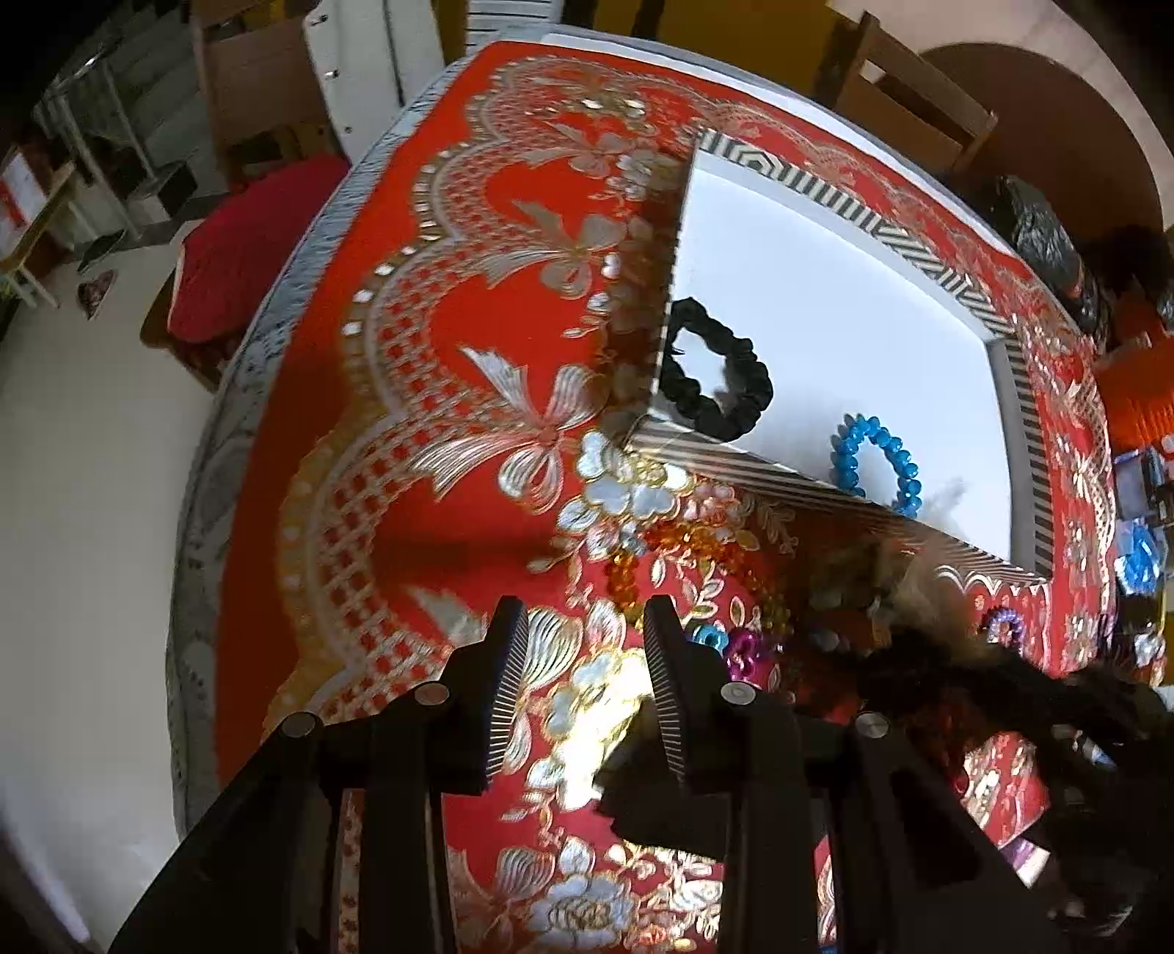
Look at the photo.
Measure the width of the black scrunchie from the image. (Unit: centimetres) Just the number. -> 5.3
